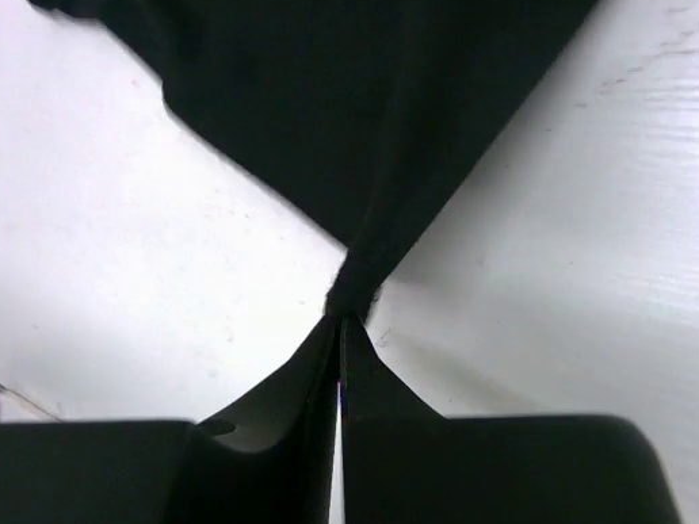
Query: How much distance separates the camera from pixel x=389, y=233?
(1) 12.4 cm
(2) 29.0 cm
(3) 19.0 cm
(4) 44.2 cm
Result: 3
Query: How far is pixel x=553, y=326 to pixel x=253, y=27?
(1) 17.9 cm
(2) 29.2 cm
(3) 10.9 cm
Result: 1
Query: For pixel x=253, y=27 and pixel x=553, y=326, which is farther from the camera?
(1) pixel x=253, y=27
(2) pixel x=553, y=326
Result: 1
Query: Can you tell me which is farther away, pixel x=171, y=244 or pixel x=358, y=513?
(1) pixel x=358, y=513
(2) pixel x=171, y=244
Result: 2
